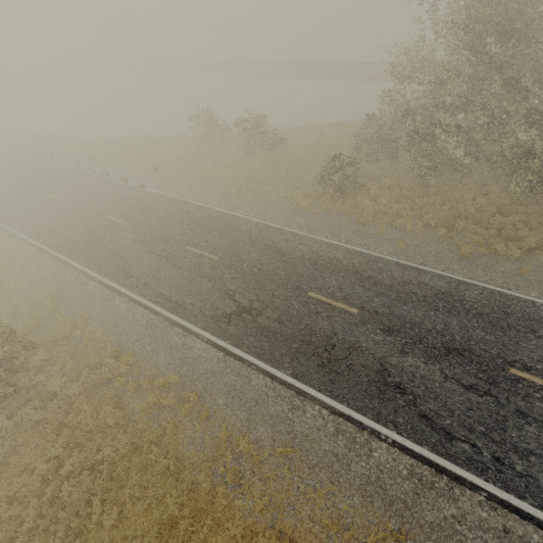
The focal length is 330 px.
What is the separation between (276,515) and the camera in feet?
30.0

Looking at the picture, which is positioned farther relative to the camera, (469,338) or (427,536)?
(469,338)

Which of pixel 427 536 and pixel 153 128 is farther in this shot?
pixel 153 128

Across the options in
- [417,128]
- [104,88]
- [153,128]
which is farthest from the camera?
[104,88]

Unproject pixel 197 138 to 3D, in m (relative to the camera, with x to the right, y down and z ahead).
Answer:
(-6.77, -12.37, 29.68)

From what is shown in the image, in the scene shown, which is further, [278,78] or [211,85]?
[211,85]

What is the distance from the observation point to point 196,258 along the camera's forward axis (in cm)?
1673

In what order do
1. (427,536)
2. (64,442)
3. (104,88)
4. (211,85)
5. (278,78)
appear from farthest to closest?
(104,88)
(211,85)
(278,78)
(64,442)
(427,536)

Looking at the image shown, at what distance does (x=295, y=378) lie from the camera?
11.5 meters

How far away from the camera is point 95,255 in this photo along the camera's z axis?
18.3m

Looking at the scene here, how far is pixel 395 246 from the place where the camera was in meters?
15.6

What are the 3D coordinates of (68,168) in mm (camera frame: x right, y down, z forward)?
(-17120, -8796, 27922)

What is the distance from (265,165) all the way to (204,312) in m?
13.1

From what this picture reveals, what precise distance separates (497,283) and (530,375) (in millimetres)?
4233

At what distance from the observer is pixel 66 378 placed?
43.4 ft

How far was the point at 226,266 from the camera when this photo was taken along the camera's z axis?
628 inches

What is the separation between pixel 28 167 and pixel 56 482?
28494 mm

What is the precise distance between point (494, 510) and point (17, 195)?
106 ft

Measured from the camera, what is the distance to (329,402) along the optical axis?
1077 centimetres

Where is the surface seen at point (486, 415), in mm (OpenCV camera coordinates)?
(6338, 4214, 9652)
